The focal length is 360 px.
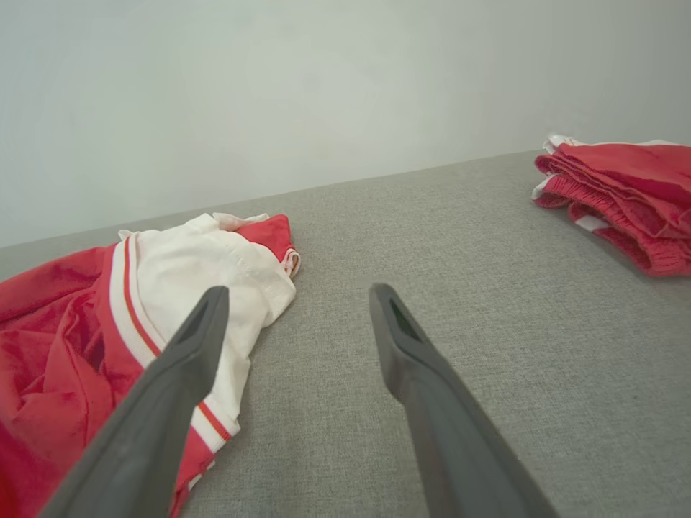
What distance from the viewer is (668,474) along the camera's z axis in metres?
0.148

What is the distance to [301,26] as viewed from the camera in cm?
52.1

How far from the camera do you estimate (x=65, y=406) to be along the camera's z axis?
6.15 inches

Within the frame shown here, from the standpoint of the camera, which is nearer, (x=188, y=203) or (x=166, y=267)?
(x=166, y=267)

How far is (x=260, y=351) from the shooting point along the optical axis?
0.705 ft

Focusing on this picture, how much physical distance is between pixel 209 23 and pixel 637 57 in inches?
25.31

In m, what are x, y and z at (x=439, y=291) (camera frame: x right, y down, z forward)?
(0.063, 0.022, 0.244)

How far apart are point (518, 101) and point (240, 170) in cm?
46.5

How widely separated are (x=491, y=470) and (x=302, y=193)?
0.406 metres

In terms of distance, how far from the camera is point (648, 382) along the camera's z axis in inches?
7.10

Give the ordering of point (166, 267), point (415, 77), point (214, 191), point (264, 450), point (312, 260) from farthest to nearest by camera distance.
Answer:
1. point (214, 191)
2. point (415, 77)
3. point (312, 260)
4. point (166, 267)
5. point (264, 450)

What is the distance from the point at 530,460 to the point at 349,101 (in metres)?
0.543

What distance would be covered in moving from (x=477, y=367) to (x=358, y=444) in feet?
0.254

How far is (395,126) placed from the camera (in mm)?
598

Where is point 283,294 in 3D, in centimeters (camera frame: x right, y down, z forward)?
(-4.2, 2.4, 23.7)

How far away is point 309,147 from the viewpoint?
603mm

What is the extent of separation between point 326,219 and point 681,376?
0.277m

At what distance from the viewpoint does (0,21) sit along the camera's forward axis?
0.475 metres

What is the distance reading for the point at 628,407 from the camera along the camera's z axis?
0.562ft

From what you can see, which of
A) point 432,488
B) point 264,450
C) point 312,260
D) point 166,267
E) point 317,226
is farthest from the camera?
point 317,226

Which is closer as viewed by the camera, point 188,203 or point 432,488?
point 432,488

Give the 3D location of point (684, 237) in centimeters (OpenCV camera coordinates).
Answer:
(20.2, -1.2, 22.2)

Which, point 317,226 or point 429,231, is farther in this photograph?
point 317,226
